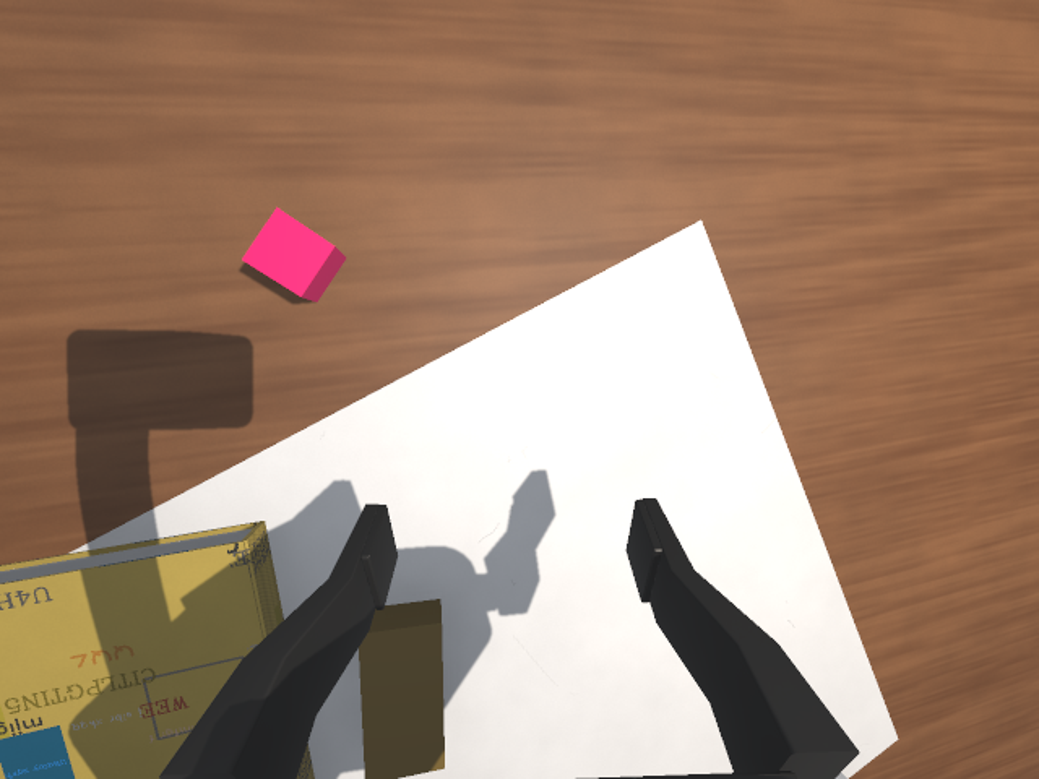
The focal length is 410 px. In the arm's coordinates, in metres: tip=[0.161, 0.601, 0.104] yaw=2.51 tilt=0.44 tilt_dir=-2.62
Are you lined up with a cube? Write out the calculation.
Cube: at (294, 257)
Where the gripper would land: (489, 476)
Gap right in the picture ≈ -0.068 m
Gap up in the picture ≈ 0.089 m
Picture right, in the arm's axes = (cos(yaw), sin(yaw)) = (cos(2.51), sin(2.51)) = (-0.807, 0.590)
Picture up, in the arm's axes = (-sin(yaw), cos(yaw)) = (-0.590, -0.807)
Move = gap right × picture right + gap up × picture up = -0.068 × (-0.807, 0.590) + 0.089 × (-0.590, -0.807) = (0.002, -0.112) m
New position = tip + move = (0.161, 0.601) + (0.002, -0.112) = (0.163, 0.489) m
Length of the move = √(0.002² + (-0.112)²) = 0.112 m
Lined up (within 0.02 m)? 0.112 ≥ 0.02, so no
